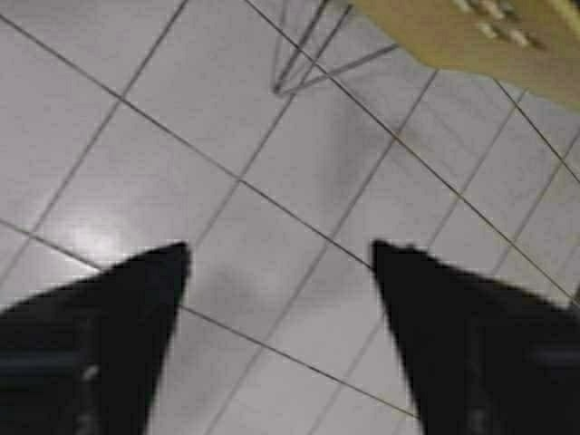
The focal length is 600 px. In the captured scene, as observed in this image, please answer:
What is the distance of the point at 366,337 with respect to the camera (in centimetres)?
124.3

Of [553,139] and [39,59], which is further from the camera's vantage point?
[553,139]

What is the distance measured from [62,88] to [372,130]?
1.793 ft

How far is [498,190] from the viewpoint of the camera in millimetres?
1330

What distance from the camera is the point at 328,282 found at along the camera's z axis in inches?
45.81

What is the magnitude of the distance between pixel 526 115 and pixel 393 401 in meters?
0.69

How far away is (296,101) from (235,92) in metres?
0.11

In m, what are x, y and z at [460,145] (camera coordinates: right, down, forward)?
(0.354, -0.186, 1.244)

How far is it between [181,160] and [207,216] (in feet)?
0.35

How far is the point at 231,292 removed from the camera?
1.07 meters

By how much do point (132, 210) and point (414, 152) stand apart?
21.90 inches

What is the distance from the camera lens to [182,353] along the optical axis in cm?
104.3

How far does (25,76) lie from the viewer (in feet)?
2.87

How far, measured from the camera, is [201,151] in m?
1.02

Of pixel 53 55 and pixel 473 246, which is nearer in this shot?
pixel 53 55

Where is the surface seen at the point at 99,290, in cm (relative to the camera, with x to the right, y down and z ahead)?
(-3.9, 1.1, 12.3)

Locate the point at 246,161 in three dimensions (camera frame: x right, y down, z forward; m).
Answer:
(-0.075, -0.128, 1.043)

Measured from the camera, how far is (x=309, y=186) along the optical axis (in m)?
1.09

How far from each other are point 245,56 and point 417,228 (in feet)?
1.65

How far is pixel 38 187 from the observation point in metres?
0.92
